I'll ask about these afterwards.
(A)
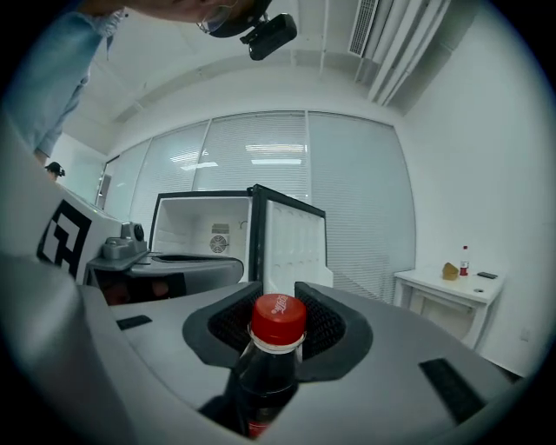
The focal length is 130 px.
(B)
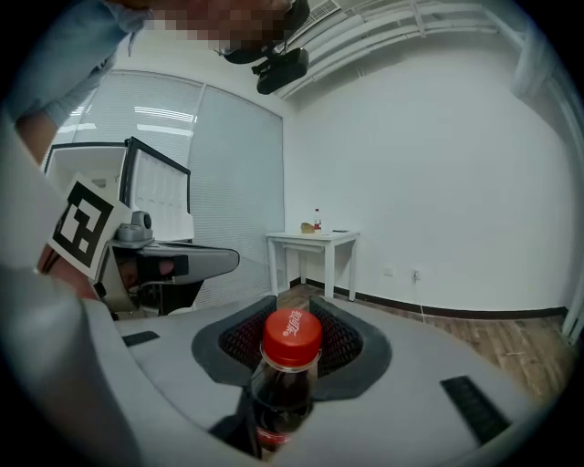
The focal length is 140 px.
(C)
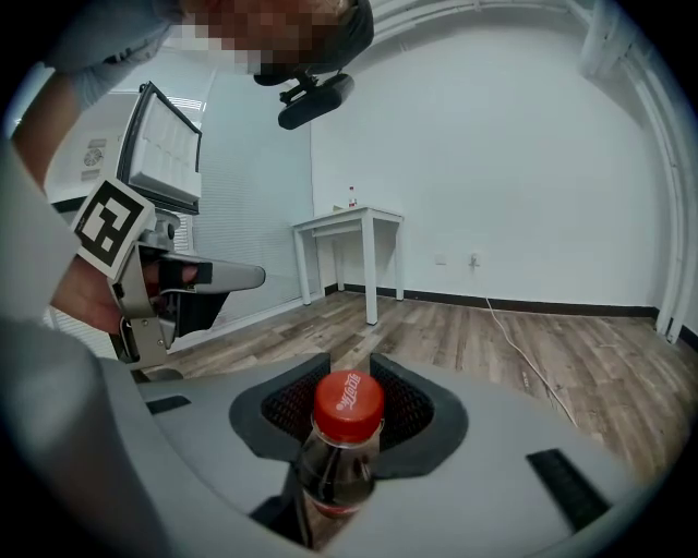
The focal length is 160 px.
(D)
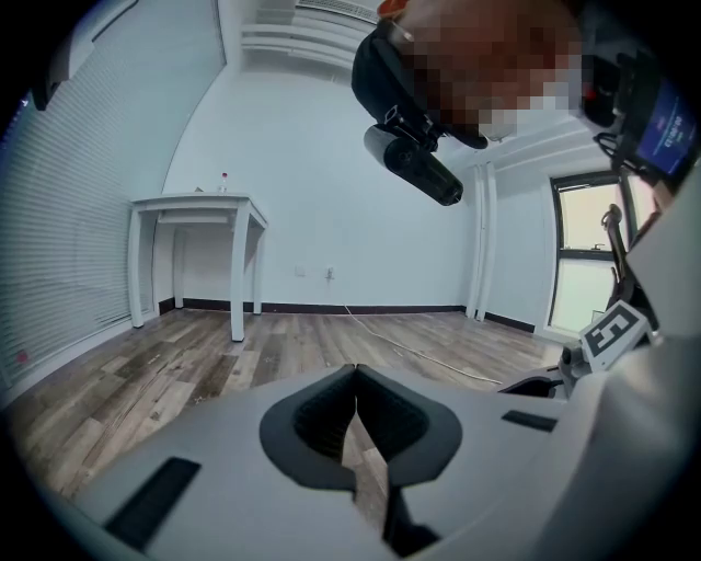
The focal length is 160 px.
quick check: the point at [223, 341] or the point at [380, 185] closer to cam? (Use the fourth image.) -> point at [223, 341]
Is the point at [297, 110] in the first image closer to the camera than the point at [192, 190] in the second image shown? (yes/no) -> no
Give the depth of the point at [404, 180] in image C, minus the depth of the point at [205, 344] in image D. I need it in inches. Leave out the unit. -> 24.2
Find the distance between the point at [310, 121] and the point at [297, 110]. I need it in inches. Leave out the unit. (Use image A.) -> 8.3
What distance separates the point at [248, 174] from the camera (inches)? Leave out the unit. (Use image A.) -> 44.1
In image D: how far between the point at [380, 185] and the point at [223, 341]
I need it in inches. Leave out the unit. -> 69.4
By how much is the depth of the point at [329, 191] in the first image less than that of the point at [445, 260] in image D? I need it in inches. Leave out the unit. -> 31.3
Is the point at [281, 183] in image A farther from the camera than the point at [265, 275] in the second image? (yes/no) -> no
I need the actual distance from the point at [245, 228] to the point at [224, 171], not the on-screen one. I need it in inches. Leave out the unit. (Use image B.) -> 23.3
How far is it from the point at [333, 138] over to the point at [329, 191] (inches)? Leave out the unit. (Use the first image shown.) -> 22.6
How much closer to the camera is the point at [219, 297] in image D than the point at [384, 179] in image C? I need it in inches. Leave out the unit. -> 7.6
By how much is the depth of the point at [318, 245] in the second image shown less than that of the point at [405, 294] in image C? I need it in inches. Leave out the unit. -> 15.8
